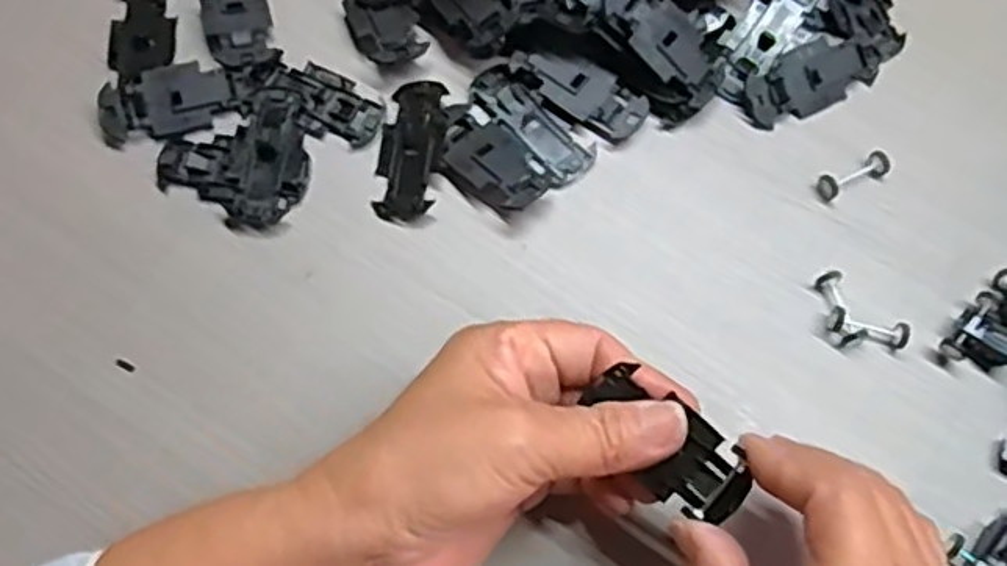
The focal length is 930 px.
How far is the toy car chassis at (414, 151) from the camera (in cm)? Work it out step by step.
Opposite edges: (423, 80), (398, 222)
True span ≈ 6.3 cm
Apparent span = sqrt((423 - 398)^2 + (222 - 80)^2) = 144 px
Depth = focal length * true span / apparent span = 930 * 6.3 / 144 = 40.7 cm
